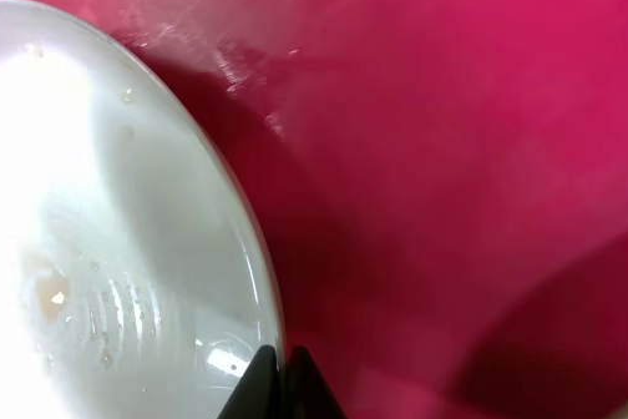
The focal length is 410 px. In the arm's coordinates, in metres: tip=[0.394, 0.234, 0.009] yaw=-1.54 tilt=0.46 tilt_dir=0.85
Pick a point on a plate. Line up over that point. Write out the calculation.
Plate: at (82, 304)
Where the gripper would land: (299, 341)
Offset right in the picture ≈ -0.074 m
Offset up in the picture ≈ 0.001 m
Picture right, in the arm's axes = (cos(yaw), sin(yaw)) = (cos(-1.54), sin(-1.54)) = (0.031, -1.000)
Picture up, in the arm's axes = (-sin(yaw), cos(yaw)) = (1.000, 0.031)
Move = offset right * picture right + offset up * picture up = -0.074 * (0.031, -1.000) + 0.001 * (1.000, 0.031) = (-0.001, 0.074) m
Goal = tip + move = (0.394, 0.234) + (-0.001, 0.074) = (0.393, 0.308) m
Distance to move = sqrt((-0.001)^2 + 0.074^2) = 0.074 m
Already lined up (within 0.02 m)? 0.074 >= 0.02, so no
